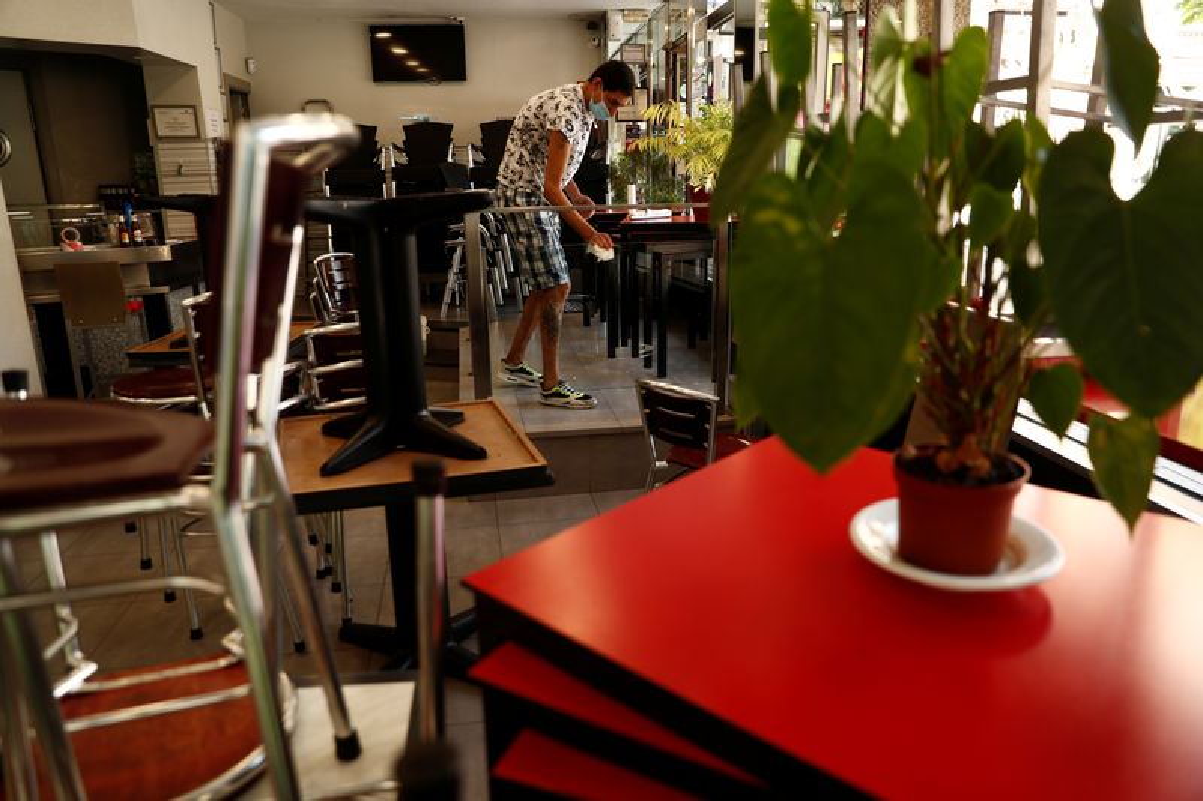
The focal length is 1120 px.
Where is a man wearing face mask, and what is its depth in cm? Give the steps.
Position in the image: (537, 233)
Edge pixels: (540, 402), (567, 86)
Size in pixels = √((567 - 540)² + (402 - 86)²) = 317 px
Physical size ≈ 131.8 cm
Distance = focal length · physical size / size in pixels = 1120 · 131.8 / 317 = 465.7 cm
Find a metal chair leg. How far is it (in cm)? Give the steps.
Position in the image: (309, 607)
Edge pixels: (266, 442), (351, 758)
Size in pixels = √((351 - 266)² + (758 - 442)²) = 327 px
Physical size ≈ 49.4 cm
Distance = focal length · physical size / size in pixels = 1120 · 49.4 / 327 = 169.2 cm
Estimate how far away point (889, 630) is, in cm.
162.4
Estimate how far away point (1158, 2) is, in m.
3.319
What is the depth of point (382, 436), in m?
2.597
